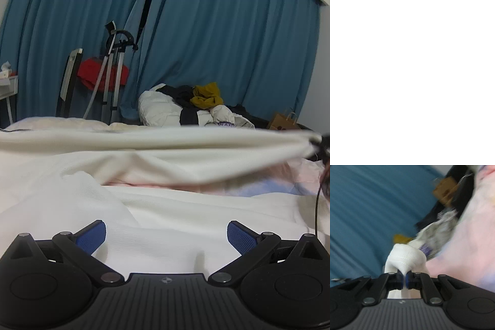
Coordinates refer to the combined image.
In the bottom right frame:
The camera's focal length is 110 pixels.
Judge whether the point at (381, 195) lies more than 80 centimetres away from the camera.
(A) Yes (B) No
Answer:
A
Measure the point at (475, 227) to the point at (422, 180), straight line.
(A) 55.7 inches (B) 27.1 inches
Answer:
A
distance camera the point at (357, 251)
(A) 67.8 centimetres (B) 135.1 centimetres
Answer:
B
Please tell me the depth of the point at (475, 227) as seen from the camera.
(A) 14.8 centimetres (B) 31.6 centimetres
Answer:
B
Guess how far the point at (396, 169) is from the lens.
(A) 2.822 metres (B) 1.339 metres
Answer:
B
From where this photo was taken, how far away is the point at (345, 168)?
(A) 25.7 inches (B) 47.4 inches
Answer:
B
